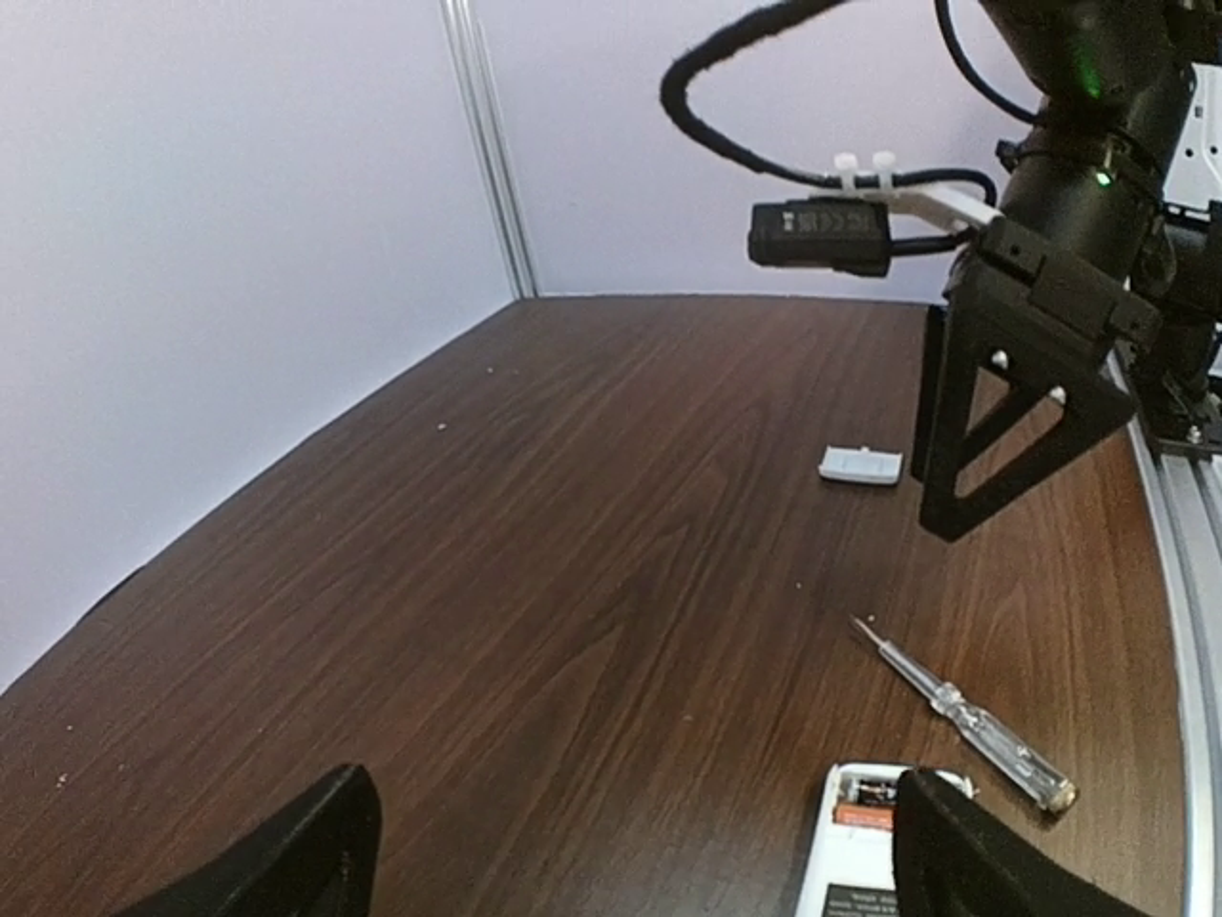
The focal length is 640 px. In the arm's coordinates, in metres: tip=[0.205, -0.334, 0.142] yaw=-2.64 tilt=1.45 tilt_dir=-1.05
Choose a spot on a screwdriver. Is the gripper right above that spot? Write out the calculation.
Screwdriver: pixel (1037, 778)
Spot straight below the gripper: below the image
Error right in the image ~ 0.129 m
Error up in the image ~ 0.050 m
Image right, in the arm's axes = (cos(yaw), sin(yaw)) = (cos(-2.64), sin(-2.64)) = (-0.877, -0.481)
Image up, in the arm's axes = (-sin(yaw), cos(yaw)) = (0.481, -0.877)
Move = error right * image right + error up * image up = 0.129 * (-0.877, -0.481) + 0.050 * (0.481, -0.877) = (-0.089, -0.106) m
New position = tip + move = (0.205, -0.334) + (-0.089, -0.106) = (0.116, -0.440) m
Distance to move = sqrt((-0.089)**2 + (-0.106)**2) = 0.138 m
Lined up (within 0.02 m)? 0.138 >= 0.02, so no
